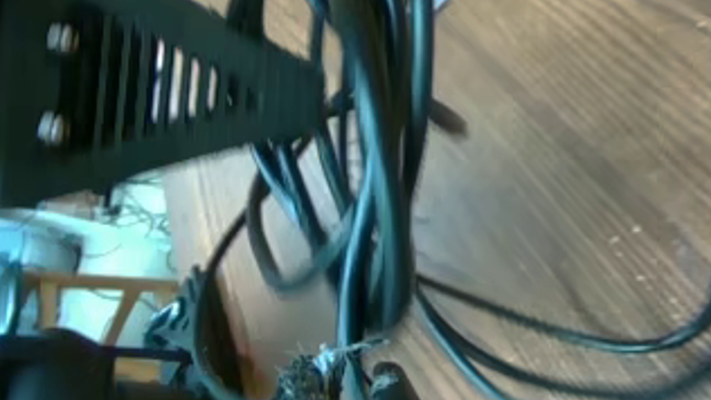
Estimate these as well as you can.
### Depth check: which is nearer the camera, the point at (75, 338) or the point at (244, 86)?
The point at (244, 86)

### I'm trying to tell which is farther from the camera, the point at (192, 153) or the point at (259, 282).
The point at (259, 282)

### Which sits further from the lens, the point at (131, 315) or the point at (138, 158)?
The point at (131, 315)

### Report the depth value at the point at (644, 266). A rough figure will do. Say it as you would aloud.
Twenty-nine centimetres

